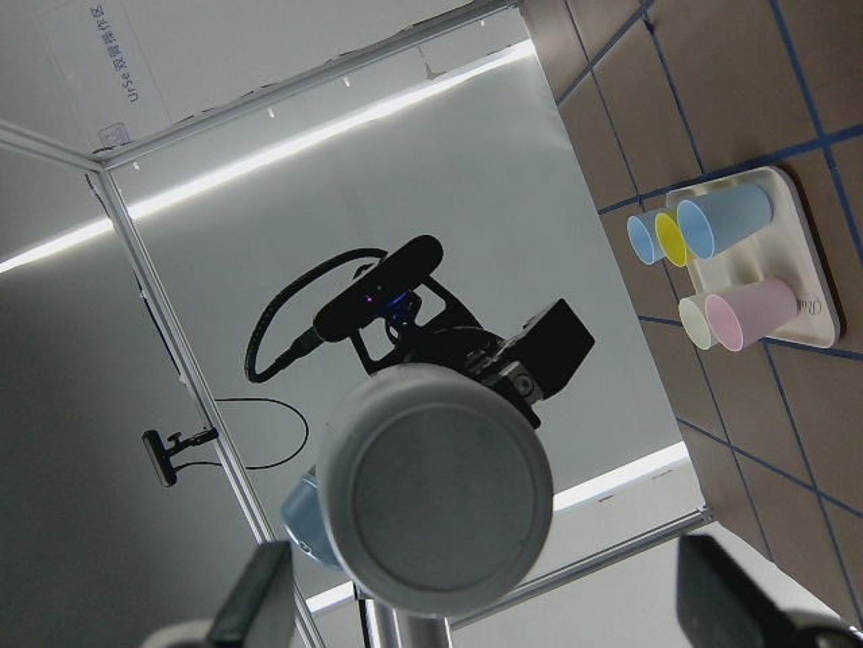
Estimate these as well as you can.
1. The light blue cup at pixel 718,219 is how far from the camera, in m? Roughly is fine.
Roughly 0.72 meters
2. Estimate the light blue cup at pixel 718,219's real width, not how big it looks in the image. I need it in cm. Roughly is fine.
Roughly 6 centimeters
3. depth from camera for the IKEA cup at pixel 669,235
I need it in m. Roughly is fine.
Roughly 0.84 meters
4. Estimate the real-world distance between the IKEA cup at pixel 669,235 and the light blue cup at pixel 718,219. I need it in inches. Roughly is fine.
Roughly 5 inches
